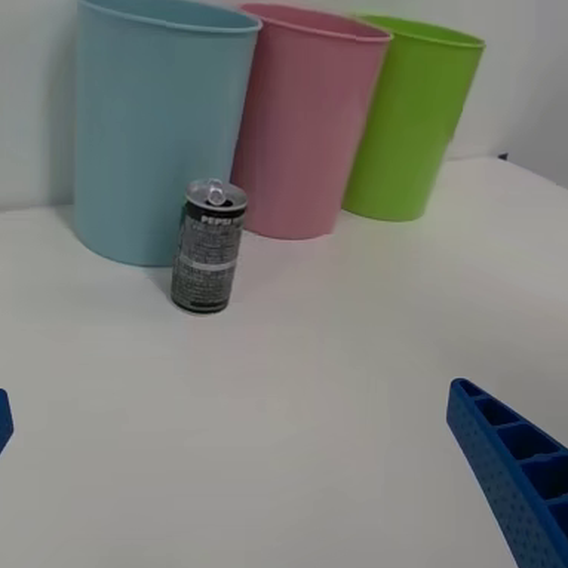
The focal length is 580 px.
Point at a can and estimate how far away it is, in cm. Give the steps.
Pixel: (211, 226)
Opposite edges: (197, 311), (219, 179)
Size in the image = √((219 - 197)² + (311 - 179)²) = 134 px
Physical size ≈ 11.1 cm
Depth = focal length × physical size / size in the image = 580 × 11.1 / 134 = 48.0 cm
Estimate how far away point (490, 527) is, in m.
0.341
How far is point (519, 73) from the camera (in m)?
0.973
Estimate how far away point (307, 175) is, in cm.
60.7
